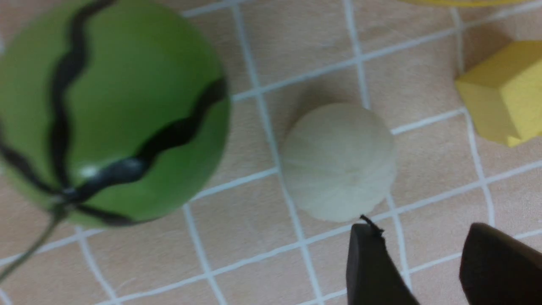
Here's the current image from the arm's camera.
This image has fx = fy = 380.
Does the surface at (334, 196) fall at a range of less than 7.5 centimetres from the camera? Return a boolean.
False
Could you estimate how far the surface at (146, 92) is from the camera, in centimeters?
9.5 centimetres.
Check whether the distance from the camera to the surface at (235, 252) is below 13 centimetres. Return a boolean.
False
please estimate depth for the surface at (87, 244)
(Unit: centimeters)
17.4 centimetres.
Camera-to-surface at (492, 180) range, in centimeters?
18.8 centimetres.
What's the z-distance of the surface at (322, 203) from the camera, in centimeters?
15.2 centimetres.
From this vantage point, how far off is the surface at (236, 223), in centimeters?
17.9 centimetres.
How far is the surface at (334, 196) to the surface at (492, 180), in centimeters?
9.3 centimetres.
